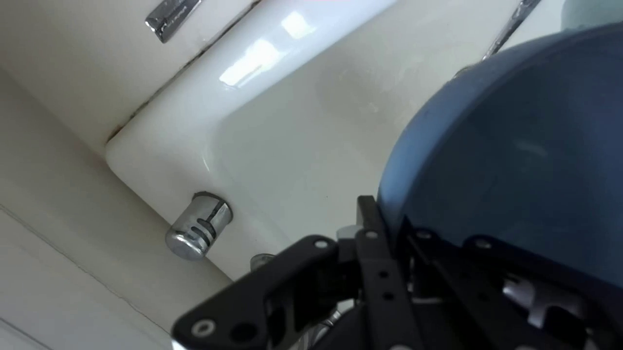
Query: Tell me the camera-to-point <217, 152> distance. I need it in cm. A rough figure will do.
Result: Roughly 32 cm.
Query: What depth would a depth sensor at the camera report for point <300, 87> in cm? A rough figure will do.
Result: Roughly 40 cm.
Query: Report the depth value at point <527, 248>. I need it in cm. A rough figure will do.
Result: Roughly 19 cm.
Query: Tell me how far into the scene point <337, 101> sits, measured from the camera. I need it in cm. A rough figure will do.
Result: Roughly 42 cm.
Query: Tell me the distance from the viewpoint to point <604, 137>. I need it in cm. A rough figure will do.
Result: Roughly 16 cm.
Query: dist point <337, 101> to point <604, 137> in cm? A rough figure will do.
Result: Roughly 29 cm.
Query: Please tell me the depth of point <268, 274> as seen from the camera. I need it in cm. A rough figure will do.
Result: Roughly 10 cm.
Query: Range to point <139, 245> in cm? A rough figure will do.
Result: Roughly 40 cm.
